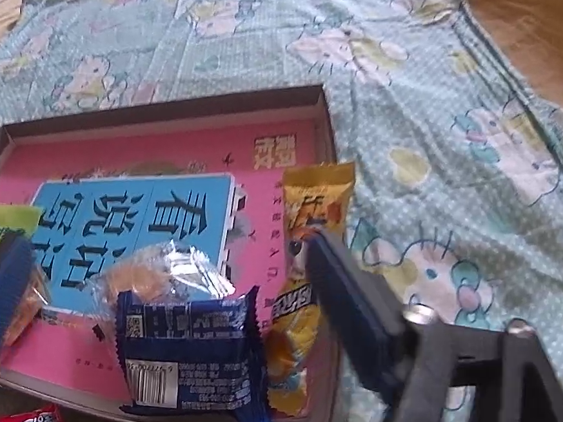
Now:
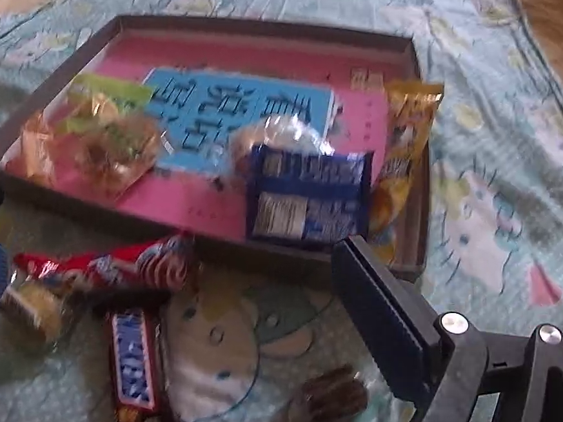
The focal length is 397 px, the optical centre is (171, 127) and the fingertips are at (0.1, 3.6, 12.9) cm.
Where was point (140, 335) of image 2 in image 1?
out of view
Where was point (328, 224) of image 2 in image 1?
[205, 391]
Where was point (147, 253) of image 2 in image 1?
out of view
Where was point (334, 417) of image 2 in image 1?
out of view
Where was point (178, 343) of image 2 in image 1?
out of view
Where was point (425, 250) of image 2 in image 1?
[336, 404]
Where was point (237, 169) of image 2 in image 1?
[114, 316]
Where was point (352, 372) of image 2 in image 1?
out of view
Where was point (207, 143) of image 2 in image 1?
[92, 277]
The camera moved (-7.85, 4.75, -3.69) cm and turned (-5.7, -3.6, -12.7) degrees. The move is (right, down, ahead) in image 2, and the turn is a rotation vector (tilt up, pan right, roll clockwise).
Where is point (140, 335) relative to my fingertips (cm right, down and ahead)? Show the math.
Same point in image 1: out of view, so can't triangulate
Estimated depth ≈ 18.0 cm
Right of the camera ≈ -1.6 cm
Down from the camera ≈ 10.5 cm
Offset = (right, down, depth) - fingertips = (-1.6, 10.5, 18.0) - (0.1, 3.6, 12.9) = (-1.7, 6.9, 5.1) cm
Would the fingertips close on that exact spot? no
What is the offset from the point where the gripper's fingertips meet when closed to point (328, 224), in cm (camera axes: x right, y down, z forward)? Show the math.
Same point in image 1: (205, 391)
Lens distortion: too large to triangulate
Estimated depth ≈ 18.4 cm
Right of the camera ≈ 7.9 cm
Down from the camera ≈ 4.9 cm
Offset = (right, down, depth) - fingertips = (7.9, 4.9, 18.4) - (0.1, 3.6, 12.9) = (7.8, 1.3, 5.5) cm
Would the fingertips close on that exact spot? no
